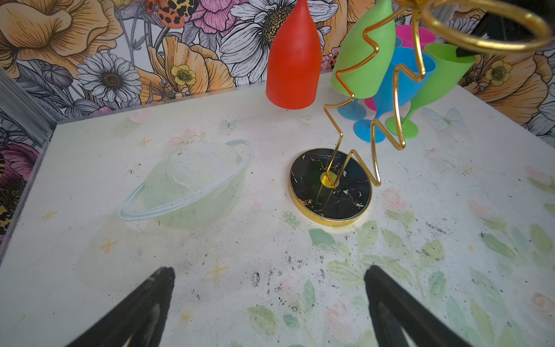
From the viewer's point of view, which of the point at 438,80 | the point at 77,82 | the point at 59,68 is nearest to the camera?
the point at 438,80

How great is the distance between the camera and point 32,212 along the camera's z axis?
33.7 centimetres

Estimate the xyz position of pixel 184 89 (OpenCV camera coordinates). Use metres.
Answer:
(-0.267, -0.226, 0.554)

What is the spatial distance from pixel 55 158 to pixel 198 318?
0.443 meters

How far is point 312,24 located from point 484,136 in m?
0.530

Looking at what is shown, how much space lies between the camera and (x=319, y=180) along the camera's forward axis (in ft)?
1.254

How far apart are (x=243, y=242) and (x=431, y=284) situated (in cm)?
29.2

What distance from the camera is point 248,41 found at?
1.706 feet

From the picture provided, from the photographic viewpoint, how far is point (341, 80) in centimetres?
28.2

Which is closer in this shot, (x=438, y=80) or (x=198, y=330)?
(x=198, y=330)

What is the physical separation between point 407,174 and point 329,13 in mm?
453

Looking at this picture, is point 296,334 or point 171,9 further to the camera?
point 171,9

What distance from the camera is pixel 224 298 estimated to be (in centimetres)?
28.7

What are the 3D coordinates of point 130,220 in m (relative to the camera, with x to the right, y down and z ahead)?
(-0.257, 0.076, 0.340)

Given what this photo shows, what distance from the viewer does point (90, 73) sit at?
0.444 metres

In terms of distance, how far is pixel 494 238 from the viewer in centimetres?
36.0

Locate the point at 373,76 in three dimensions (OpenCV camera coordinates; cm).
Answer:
(14.4, -13.7, 30.1)

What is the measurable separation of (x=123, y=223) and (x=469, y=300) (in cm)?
55.0

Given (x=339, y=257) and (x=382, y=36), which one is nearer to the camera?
(x=382, y=36)

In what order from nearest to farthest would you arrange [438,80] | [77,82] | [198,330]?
1. [198,330]
2. [438,80]
3. [77,82]

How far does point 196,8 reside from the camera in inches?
16.93

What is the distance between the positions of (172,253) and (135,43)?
44.5 cm

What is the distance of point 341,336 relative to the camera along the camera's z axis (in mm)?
273
